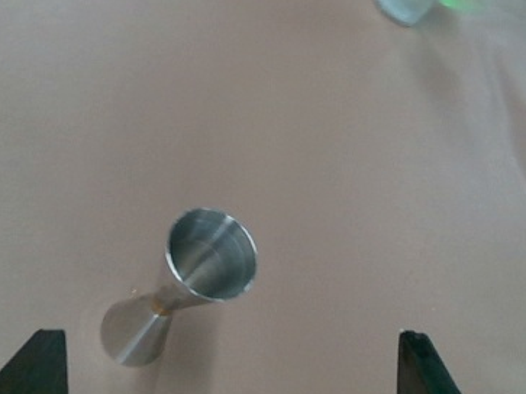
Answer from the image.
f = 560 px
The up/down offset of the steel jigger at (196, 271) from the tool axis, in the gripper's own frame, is 2 cm down.
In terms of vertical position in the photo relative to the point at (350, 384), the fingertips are further up.
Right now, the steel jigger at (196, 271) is 13 cm from the gripper tips.
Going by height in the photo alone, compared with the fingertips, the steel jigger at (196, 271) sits higher.
